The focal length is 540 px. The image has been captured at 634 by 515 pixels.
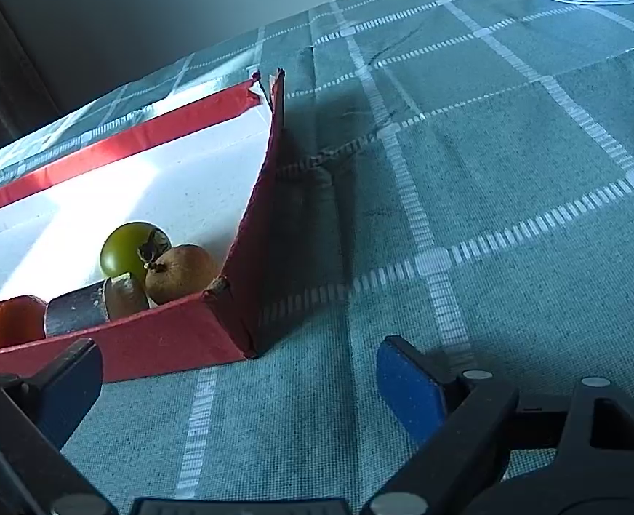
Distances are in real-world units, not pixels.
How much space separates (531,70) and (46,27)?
1.259 metres

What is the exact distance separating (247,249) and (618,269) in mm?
132

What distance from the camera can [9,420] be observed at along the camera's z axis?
2.83 inches

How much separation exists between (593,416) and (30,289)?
29.8 cm

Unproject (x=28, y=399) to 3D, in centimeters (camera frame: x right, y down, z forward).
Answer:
(-5.4, 2.8, 9.1)

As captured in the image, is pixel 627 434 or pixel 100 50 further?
pixel 100 50

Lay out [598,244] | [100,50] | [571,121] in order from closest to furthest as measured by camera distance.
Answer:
[598,244]
[571,121]
[100,50]

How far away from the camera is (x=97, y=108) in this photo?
0.592 meters

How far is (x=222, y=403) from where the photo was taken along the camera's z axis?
0.181m

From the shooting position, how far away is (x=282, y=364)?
7.26 inches

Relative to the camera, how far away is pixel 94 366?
4.71 inches

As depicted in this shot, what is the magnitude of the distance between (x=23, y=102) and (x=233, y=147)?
1182mm

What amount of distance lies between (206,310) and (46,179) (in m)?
0.253

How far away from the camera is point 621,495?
0.058m

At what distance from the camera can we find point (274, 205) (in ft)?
0.870

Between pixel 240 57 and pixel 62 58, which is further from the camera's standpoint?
pixel 62 58

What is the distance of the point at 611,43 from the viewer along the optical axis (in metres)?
0.271

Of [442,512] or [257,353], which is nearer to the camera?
[442,512]

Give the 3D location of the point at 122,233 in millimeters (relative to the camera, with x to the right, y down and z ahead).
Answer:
(-86, -10, 231)

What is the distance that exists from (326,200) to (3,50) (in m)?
1.306

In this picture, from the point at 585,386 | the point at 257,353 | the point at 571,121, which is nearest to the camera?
the point at 585,386

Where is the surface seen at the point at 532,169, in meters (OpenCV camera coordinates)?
(0.091, -0.035, 0.214)

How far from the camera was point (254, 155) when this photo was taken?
0.310 m
